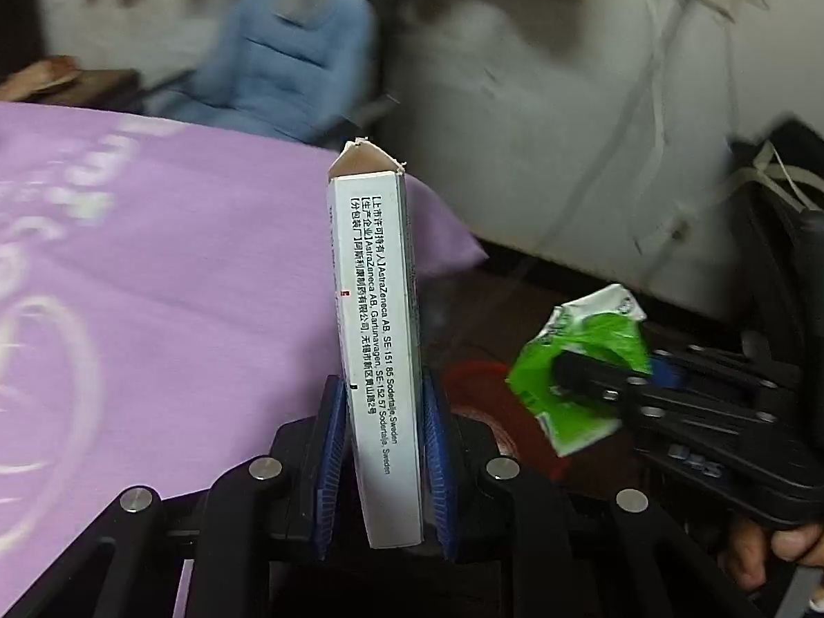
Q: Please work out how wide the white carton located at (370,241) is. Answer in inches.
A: 0.7 in
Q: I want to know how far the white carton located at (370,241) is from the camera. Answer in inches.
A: 3.9 in
